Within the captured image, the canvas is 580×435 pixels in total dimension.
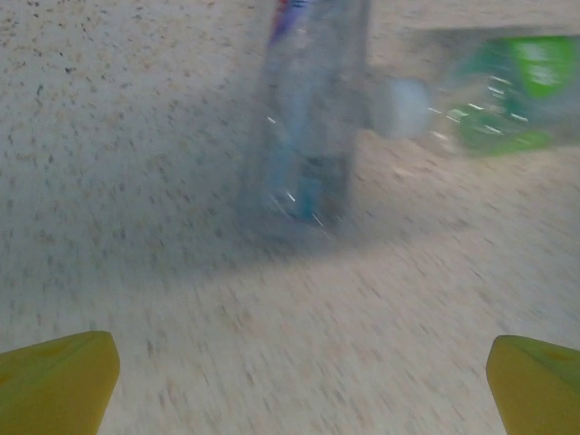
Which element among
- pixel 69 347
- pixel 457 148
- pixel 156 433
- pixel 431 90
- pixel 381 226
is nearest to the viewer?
pixel 69 347

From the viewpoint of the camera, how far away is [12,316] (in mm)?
167

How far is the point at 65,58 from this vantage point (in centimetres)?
20.3

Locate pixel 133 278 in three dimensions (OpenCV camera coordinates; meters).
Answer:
(-0.075, 0.029, 0.180)

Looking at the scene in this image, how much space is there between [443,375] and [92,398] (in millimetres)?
172

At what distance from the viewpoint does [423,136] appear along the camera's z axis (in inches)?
9.05

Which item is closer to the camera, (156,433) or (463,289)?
(156,433)

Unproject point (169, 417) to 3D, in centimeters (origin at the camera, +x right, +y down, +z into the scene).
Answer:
(-5.4, 9.0, 16.8)

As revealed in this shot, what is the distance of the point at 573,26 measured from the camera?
28.2 cm

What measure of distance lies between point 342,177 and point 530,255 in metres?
0.125

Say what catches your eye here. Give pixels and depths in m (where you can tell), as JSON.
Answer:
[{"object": "green-labelled bottle", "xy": [507, 93], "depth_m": 0.184}, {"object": "blue-labelled bottle", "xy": [312, 122]}]

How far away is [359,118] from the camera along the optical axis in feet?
0.743

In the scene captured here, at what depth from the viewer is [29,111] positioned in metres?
0.192

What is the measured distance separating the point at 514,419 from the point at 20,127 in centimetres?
23.4

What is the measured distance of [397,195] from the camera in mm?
217

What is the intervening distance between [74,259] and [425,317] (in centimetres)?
18.0

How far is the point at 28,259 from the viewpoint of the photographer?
17.5 cm

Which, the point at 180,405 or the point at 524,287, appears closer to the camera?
the point at 180,405
